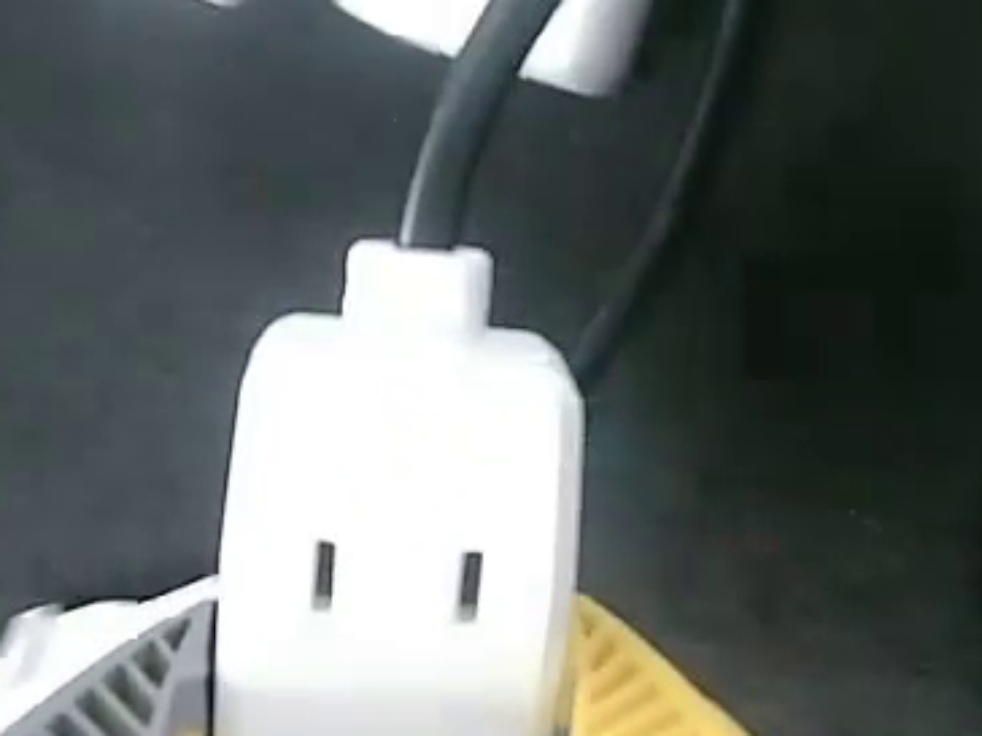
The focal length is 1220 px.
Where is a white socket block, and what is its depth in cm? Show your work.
Position in the image: (403, 478)
Endpoints: (223, 554), (573, 580)
Span in the image = sqrt((573 - 223)^2 + (580 - 554)^2) = 351 px
Actual span ≈ 3.1 cm
Distance from the camera = focal length * actual span / span in the image = 1220 * 3.1 / 351 = 10.8 cm
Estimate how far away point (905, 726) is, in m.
0.146
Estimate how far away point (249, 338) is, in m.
0.173
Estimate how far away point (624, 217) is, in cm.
15.0
